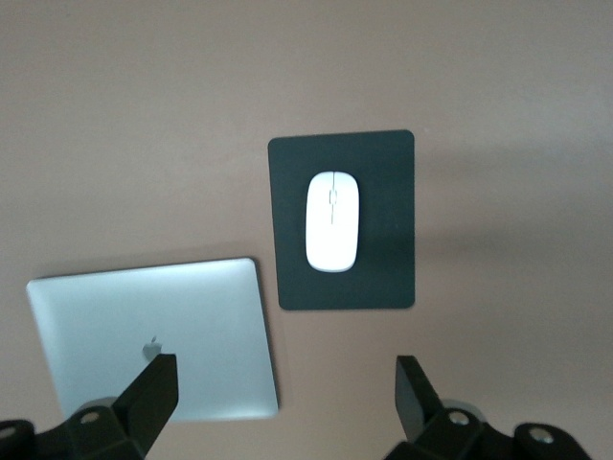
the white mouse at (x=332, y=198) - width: 0.057 m
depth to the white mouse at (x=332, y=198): 0.403 m
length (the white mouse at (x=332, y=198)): 0.113 m
